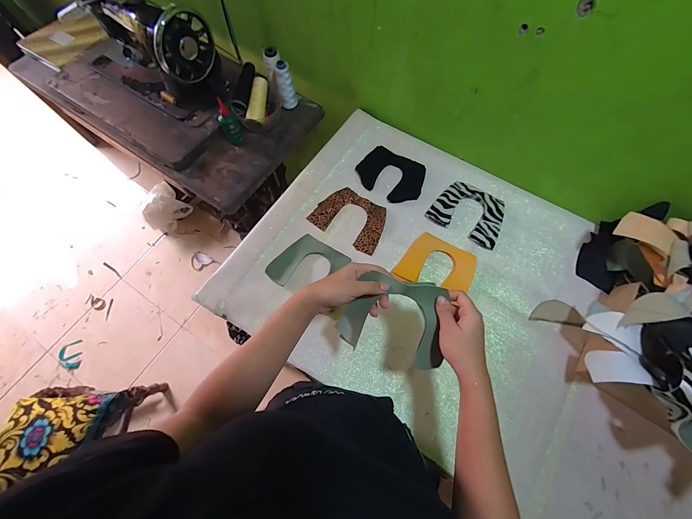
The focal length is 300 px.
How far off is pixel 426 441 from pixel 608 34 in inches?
26.64

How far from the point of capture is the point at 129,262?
1.483 metres

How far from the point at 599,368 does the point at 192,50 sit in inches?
39.19

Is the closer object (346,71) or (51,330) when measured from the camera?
(346,71)

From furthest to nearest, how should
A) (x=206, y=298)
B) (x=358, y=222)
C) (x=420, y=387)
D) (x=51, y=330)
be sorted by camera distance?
(x=51, y=330) > (x=358, y=222) > (x=206, y=298) > (x=420, y=387)

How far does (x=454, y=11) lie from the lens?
0.503 meters

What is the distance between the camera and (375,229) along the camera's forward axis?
0.662m

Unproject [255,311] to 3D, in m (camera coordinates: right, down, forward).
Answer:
(-0.182, 0.106, 0.600)

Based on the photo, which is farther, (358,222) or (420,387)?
(358,222)

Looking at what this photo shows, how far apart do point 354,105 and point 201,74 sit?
378 mm

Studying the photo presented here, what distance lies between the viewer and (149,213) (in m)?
1.407

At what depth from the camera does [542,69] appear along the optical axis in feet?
1.625

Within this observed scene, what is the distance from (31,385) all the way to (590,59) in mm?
2080

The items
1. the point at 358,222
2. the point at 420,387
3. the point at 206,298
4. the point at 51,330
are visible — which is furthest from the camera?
the point at 51,330

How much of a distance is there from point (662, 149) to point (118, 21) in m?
1.161

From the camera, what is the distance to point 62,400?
0.946m

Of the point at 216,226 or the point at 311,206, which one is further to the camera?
the point at 216,226

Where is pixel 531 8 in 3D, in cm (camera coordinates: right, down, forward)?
(27.6, -37.3, 44.2)

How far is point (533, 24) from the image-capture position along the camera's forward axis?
45.5 centimetres

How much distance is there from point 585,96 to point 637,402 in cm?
48.9

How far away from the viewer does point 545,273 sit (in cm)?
62.2

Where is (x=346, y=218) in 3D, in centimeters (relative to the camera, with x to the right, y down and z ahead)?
(0.2, -9.3, 67.5)

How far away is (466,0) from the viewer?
481 mm
